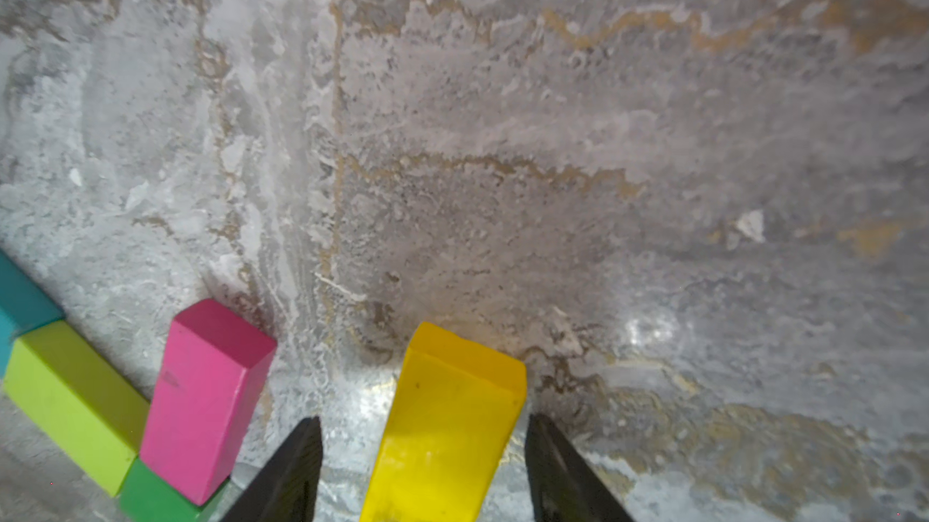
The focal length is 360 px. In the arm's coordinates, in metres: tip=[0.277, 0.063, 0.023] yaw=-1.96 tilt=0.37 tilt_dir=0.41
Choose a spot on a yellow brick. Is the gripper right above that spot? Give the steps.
Yellow brick: at (446, 435)
Where the gripper would land: (430, 439)
Error right in the image ~ 0.005 m
Error up in the image ~ 0.002 m
Image right, in the arm's axes = (cos(yaw), sin(yaw)) = (cos(-1.96), sin(-1.96)) = (-0.379, -0.925)
Image up, in the arm's axes = (-sin(yaw), cos(yaw)) = (0.925, -0.379)
Move = error right * image right + error up * image up = 0.005 * (-0.379, -0.925) + 0.002 * (0.925, -0.379) = (0.000, -0.005) m
Goal = tip + move = (0.277, 0.063) + (0.000, -0.005) = (0.277, 0.058) m
Distance to move = sqrt(0.000**2 + (-0.005)**2) = 0.005 m
Lined up (within 0.02 m)? 0.005 < 0.02, so yes
